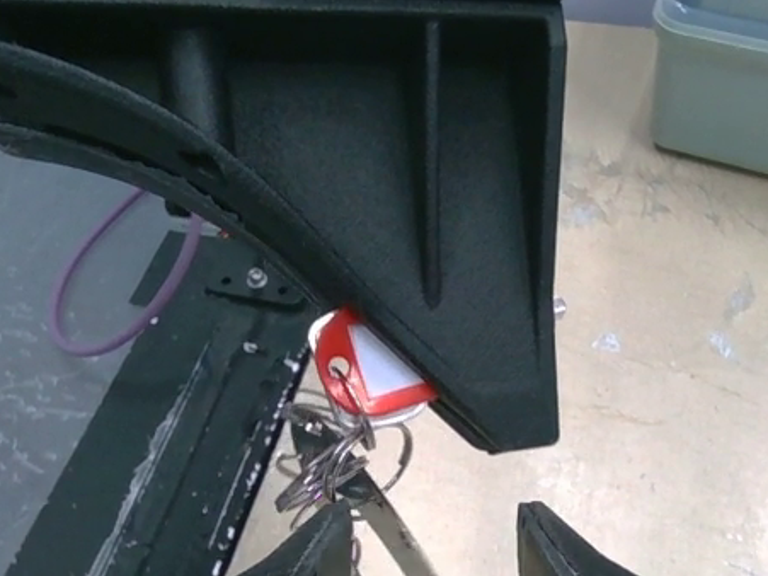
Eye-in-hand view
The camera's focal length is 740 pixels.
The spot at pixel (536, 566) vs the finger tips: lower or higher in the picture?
lower

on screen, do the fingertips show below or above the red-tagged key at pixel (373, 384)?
below

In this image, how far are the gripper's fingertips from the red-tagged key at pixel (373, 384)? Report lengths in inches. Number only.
1.1

